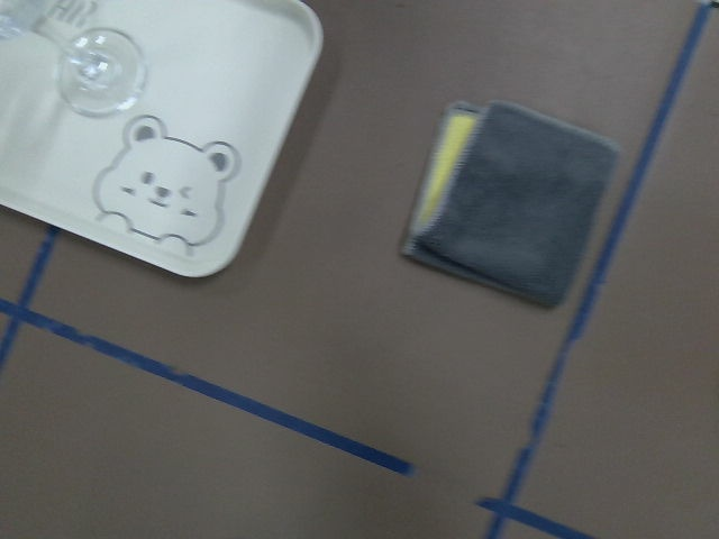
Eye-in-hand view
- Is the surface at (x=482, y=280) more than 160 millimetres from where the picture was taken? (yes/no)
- yes
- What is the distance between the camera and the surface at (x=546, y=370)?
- 383 millimetres
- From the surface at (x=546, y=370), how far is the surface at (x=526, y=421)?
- 41 millimetres
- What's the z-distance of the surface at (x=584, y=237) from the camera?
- 390 millimetres
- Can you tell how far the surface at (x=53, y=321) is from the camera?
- 401 millimetres
